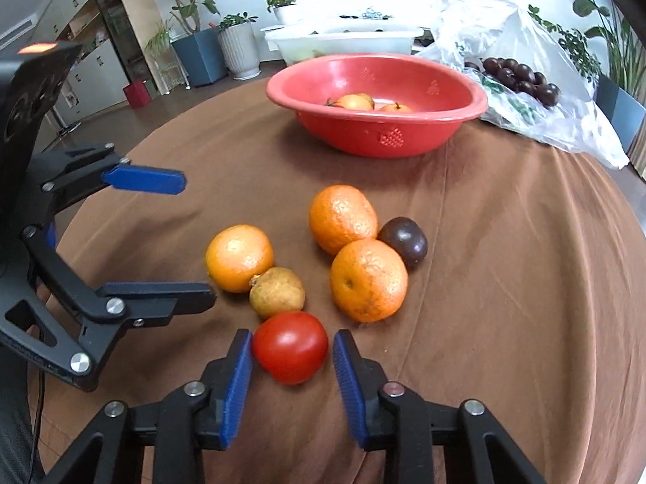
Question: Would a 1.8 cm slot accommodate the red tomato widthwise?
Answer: no

